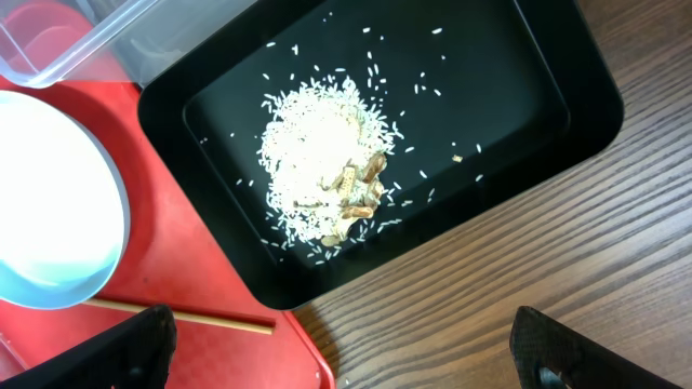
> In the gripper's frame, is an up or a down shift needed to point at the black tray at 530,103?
Shift up.
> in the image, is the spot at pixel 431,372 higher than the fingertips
No.
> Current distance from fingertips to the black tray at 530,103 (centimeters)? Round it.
The gap is 22 cm.
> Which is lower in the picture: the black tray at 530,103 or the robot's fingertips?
In the picture, the robot's fingertips appear lower than the black tray at 530,103.
